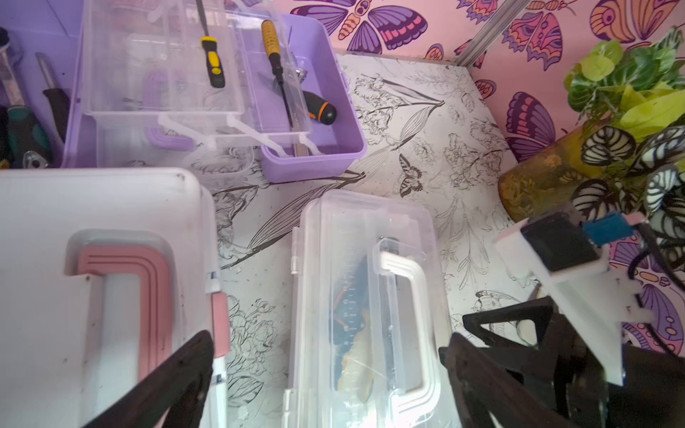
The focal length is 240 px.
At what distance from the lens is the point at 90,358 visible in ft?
0.486

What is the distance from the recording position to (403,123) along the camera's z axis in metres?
0.514

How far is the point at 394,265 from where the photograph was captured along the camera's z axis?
248 millimetres

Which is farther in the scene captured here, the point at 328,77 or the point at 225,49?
the point at 328,77

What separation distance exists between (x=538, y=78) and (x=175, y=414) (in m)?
0.827

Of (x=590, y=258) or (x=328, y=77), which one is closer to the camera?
(x=590, y=258)

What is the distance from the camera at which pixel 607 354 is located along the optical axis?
140mm

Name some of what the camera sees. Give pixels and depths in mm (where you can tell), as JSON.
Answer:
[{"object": "purple box", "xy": [317, 127]}, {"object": "white toolbox", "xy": [92, 222], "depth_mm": 168}]

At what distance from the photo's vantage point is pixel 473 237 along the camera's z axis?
47.1 centimetres

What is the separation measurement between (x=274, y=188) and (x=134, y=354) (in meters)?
0.243

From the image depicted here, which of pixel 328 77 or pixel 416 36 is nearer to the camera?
pixel 328 77

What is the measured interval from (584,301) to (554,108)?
62.5 centimetres

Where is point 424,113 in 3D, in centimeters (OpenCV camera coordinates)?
(21.3, -20.8, 55.2)

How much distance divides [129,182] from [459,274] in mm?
471

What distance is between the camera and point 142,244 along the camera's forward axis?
0.592 feet

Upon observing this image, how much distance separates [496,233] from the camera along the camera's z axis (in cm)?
49.7

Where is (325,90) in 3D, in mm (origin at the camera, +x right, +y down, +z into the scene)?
(-12, -202, 435)

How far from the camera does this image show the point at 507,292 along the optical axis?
45.2 centimetres
